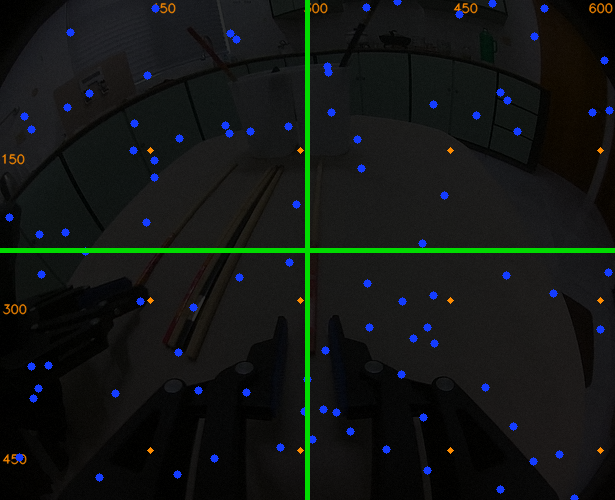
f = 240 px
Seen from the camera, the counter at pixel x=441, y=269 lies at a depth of 0.15 m.
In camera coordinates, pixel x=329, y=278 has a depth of 0.15 m.
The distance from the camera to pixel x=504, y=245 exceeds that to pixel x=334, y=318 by 0.03 m.
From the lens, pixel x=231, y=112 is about 1.37 m away.
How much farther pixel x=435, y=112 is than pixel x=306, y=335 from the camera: 1.34 m.
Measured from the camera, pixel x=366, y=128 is 0.34 m away.
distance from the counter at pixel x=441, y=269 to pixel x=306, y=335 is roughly 0.10 m
